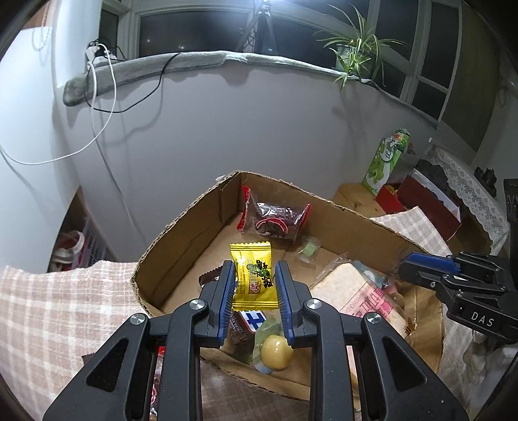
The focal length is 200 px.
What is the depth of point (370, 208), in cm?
71.2
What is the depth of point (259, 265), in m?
0.118
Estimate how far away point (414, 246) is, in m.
0.170
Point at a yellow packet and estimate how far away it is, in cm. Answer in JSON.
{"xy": [254, 275], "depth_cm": 11.4}
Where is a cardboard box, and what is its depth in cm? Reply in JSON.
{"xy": [181, 227], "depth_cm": 16.1}
